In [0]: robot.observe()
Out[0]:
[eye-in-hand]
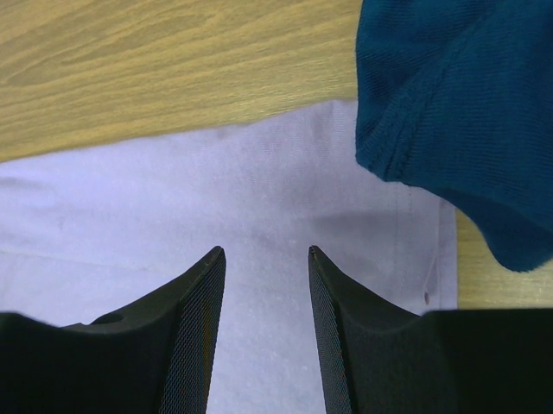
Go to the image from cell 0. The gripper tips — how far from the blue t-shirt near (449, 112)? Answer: 100 mm
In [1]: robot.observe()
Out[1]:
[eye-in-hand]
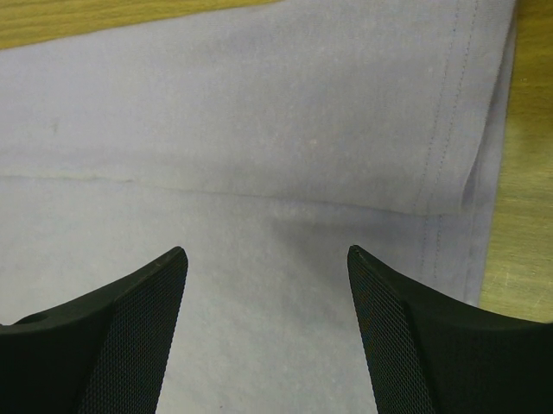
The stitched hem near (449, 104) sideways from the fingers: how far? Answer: right: 81 mm
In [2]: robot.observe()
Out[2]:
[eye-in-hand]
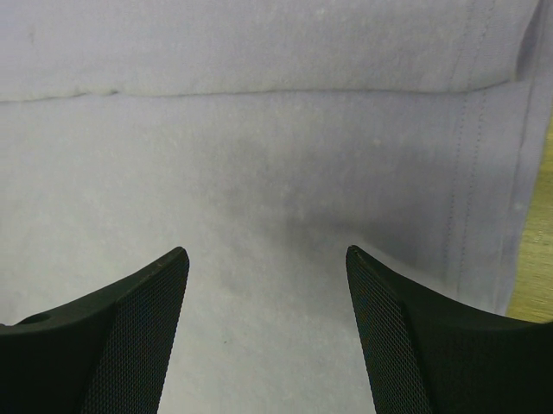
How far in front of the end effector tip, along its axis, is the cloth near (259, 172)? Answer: 47 mm
